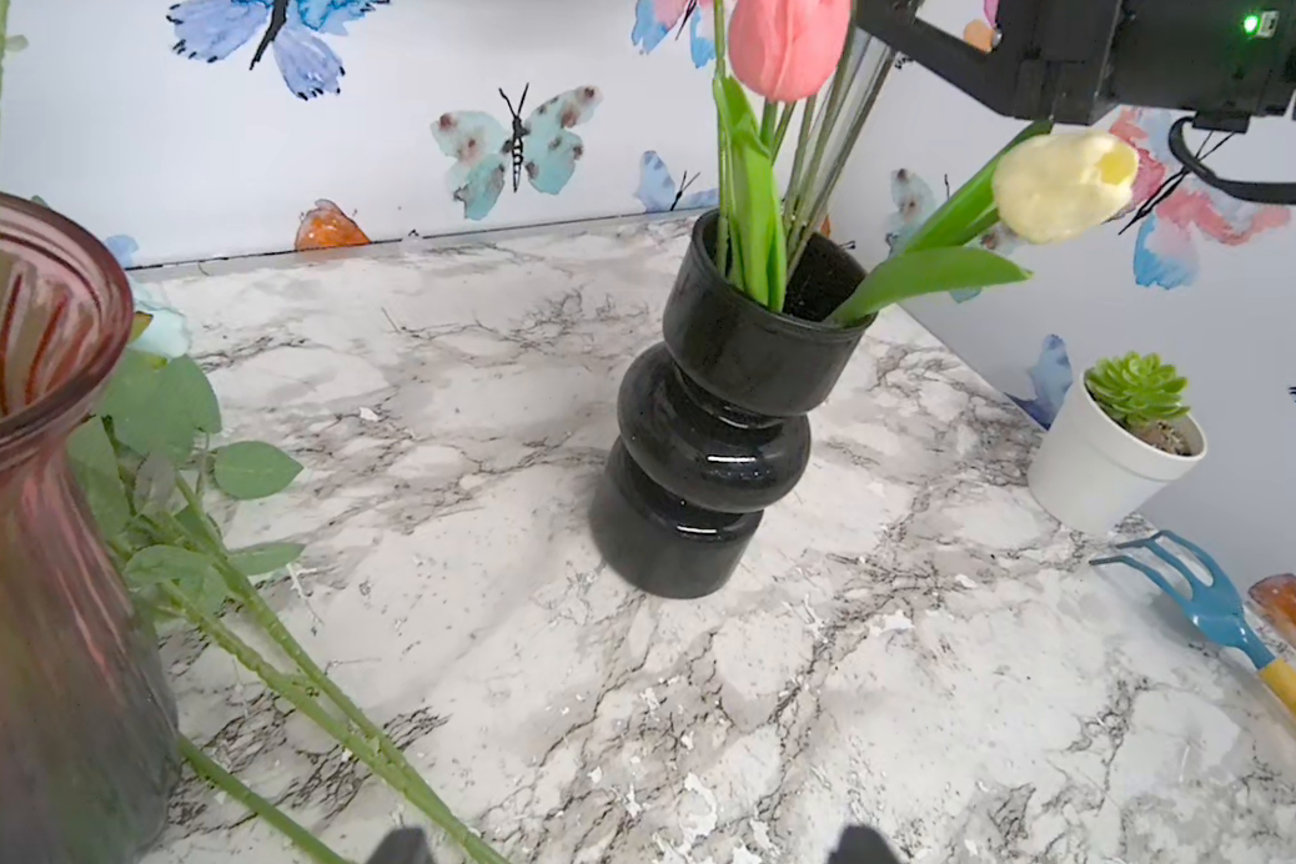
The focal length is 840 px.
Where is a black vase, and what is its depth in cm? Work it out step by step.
Pixel: (718, 397)
Opposite edges: (630, 369), (809, 445)
Span in the image = √((809 − 630)² + (445 − 369)²) = 194 px
Physical span ≈ 9.6 cm
Depth = focal length × physical span ÷ span in the image = 840 × 9.6 ÷ 194 = 41.6 cm
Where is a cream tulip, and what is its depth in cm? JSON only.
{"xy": [1084, 185], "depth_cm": 26.4}
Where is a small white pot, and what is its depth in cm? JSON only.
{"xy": [1100, 471], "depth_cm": 58.5}
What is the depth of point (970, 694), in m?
0.47
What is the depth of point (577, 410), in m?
0.55
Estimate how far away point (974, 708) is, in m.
0.47
